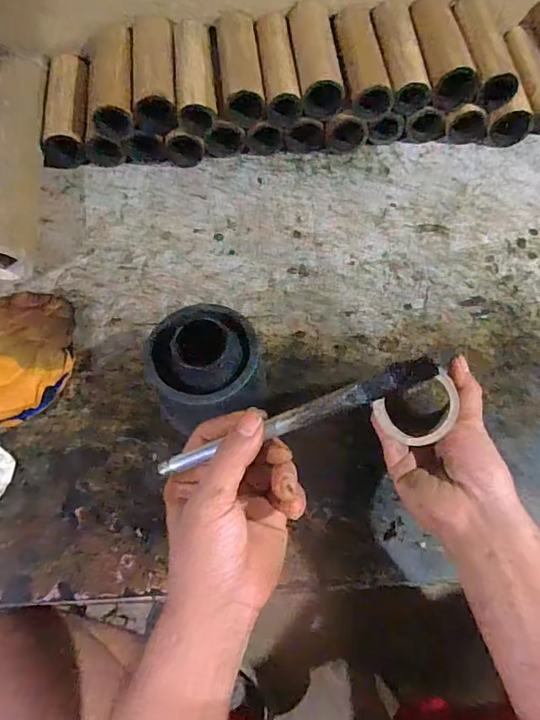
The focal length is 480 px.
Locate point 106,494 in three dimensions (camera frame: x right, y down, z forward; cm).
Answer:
(-15.9, 13.0, 46.1)

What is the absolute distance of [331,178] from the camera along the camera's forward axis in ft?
2.152

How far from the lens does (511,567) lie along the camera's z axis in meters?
0.307

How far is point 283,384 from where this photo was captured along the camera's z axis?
503 millimetres

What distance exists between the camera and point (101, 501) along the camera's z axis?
0.459m

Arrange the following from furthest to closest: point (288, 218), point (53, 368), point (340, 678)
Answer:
point (340, 678) → point (288, 218) → point (53, 368)

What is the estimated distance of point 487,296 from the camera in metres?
0.563

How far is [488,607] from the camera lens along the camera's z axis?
0.308 m

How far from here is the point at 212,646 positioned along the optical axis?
277 millimetres

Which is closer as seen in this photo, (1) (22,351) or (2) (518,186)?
(1) (22,351)

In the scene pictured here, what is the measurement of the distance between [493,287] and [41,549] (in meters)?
0.560

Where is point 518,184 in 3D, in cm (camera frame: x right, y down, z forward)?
(33.1, -23.3, 63.4)

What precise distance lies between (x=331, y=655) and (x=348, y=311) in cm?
66.2

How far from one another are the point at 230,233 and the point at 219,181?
0.317 feet

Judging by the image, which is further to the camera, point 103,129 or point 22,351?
point 103,129

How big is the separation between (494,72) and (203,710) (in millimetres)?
725

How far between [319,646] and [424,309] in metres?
0.656

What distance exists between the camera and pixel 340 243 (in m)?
0.606

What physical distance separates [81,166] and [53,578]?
539 millimetres

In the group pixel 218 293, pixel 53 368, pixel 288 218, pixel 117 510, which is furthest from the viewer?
pixel 288 218

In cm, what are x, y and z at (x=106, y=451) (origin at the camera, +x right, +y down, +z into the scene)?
(-16.4, 9.2, 47.9)

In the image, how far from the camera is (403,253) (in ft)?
1.963
